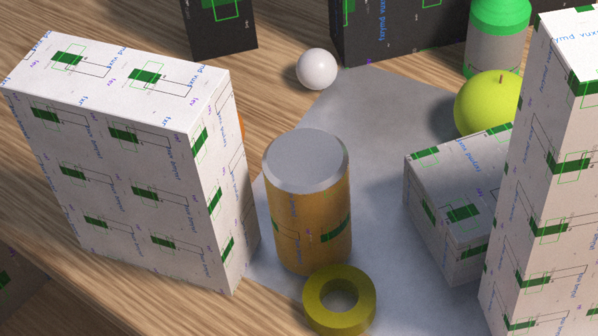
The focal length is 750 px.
the ball located at x=316, y=69 or the can located at x=309, y=199 nearer camera:
the can
shallower of the spot at x=474, y=40 and the spot at x=583, y=318:
the spot at x=583, y=318
the box located at x=141, y=156 camera distance:
52.1 cm
